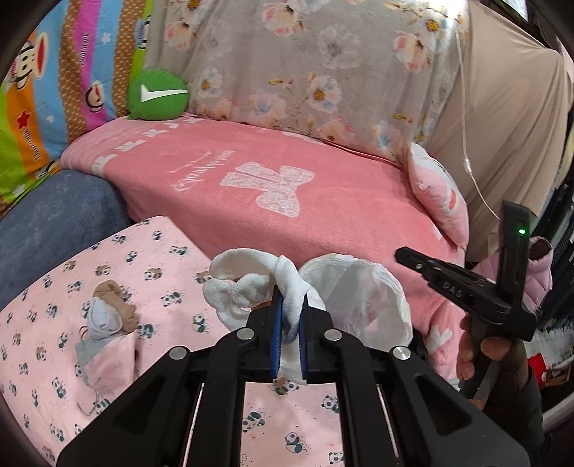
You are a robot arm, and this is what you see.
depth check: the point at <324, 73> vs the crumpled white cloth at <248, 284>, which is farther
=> point at <324, 73>
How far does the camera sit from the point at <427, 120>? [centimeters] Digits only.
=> 74.2
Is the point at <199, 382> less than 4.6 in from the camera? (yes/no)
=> Yes
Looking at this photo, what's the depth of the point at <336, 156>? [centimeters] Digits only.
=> 85.2
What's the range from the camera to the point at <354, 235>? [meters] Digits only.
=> 0.500
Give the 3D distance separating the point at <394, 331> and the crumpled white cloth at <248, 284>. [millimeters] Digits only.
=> 405
